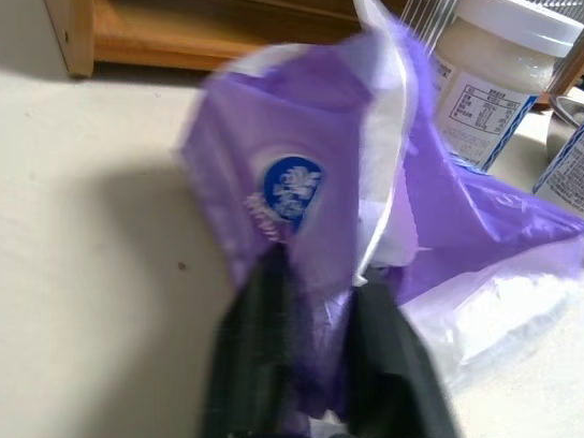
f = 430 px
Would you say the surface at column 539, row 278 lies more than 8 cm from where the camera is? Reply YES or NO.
YES

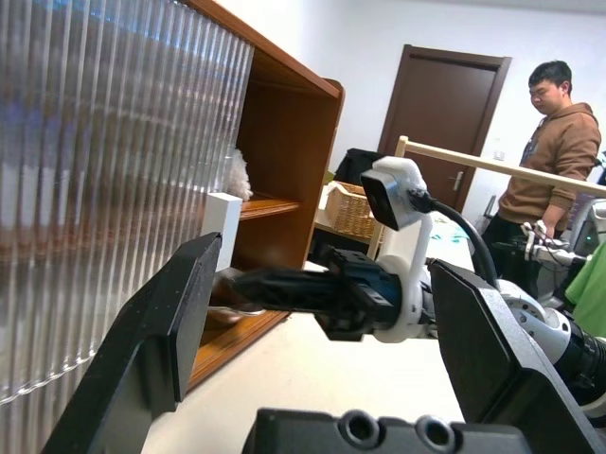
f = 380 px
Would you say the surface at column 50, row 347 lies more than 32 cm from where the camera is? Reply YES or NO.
NO

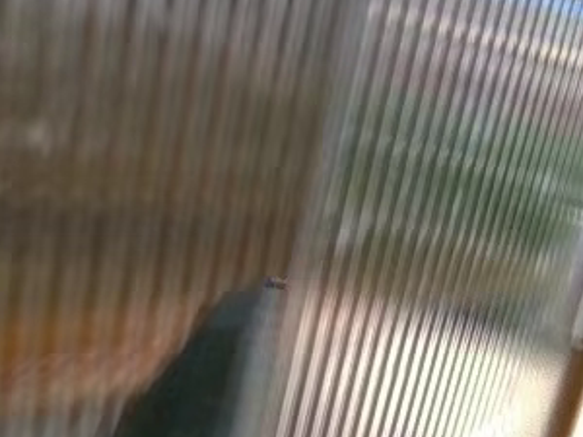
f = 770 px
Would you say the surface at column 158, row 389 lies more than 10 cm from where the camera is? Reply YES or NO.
NO

